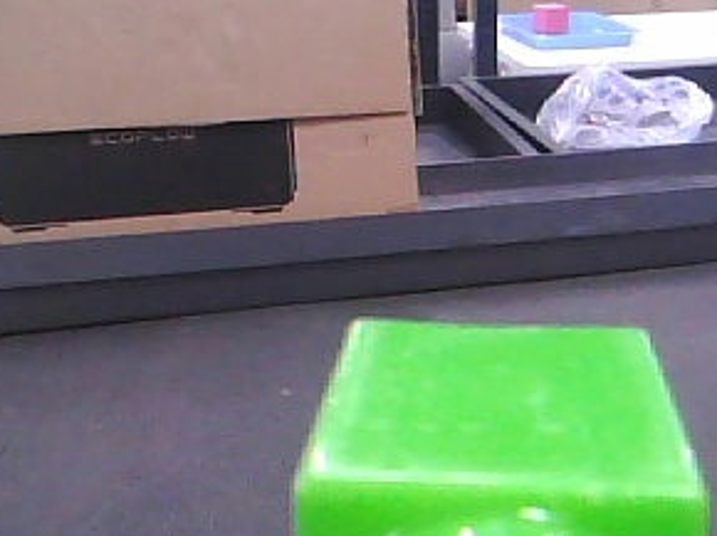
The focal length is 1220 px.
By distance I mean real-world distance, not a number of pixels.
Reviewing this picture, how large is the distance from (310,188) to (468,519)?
3.030ft

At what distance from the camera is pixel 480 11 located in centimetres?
193.9

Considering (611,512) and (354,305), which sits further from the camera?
(354,305)

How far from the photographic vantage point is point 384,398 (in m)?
0.10

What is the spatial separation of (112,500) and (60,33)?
1.213 ft

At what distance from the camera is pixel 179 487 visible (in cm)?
75.4

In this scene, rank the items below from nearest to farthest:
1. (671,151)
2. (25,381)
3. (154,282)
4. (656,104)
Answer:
(25,381) → (154,282) → (671,151) → (656,104)

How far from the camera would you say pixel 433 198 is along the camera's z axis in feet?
3.84

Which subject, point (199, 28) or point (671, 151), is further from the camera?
point (671, 151)

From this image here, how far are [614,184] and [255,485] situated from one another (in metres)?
0.62

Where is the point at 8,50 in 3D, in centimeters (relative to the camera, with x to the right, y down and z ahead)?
(-25.4, -15.9, 92.5)

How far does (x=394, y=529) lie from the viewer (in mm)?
88

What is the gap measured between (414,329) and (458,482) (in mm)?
31

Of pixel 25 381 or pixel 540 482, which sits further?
pixel 25 381

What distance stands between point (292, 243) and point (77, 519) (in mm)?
330

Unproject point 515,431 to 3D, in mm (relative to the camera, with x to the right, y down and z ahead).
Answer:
(12, 13, 95)

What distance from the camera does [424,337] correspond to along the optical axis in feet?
0.38

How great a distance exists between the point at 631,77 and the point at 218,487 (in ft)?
4.10

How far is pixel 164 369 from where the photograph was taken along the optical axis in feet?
2.99

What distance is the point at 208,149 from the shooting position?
97.9 centimetres

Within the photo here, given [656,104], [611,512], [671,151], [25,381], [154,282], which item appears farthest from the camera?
[656,104]

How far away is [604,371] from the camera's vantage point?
0.11 meters

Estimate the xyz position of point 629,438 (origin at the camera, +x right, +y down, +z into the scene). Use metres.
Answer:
(0.021, 0.014, 0.095)
